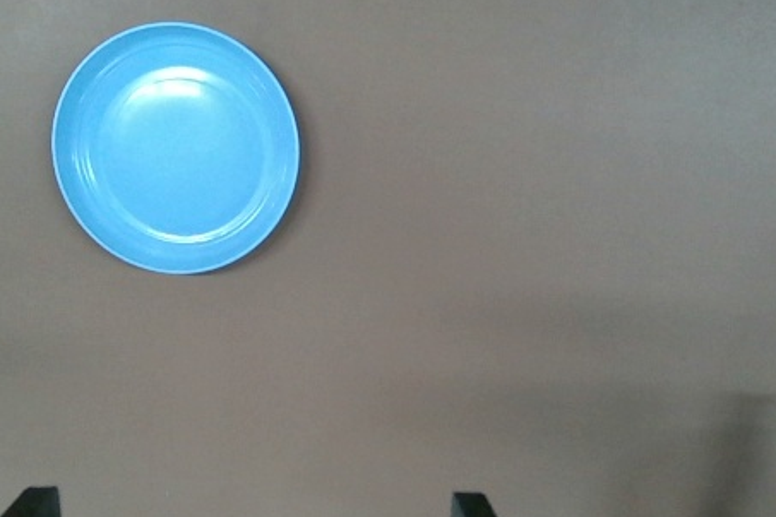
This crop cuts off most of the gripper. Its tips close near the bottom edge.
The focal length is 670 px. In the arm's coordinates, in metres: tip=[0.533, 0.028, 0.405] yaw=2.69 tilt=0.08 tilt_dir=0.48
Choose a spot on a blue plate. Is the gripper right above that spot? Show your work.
Blue plate: at (173, 144)
Spot straight below the gripper: (310, 251)
Offset right in the image ~ -0.111 m
Offset up in the image ~ 0.091 m
Image right, in the arm's axes = (cos(yaw), sin(yaw)) = (cos(2.69), sin(2.69)) = (-0.900, 0.436)
Image up, in the arm's axes = (-sin(yaw), cos(yaw)) = (-0.436, -0.900)
Move = offset right * image right + offset up * image up = -0.111 * (-0.900, 0.436) + 0.091 * (-0.436, -0.900) = (0.060, -0.130) m
Goal = tip + move = (0.533, 0.028) + (0.060, -0.130) = (0.593, -0.102) m
Distance to move = sqrt(0.060**2 + (-0.130)**2) = 0.143 m
Lined up (within 0.02 m)? 0.143 >= 0.02, so no
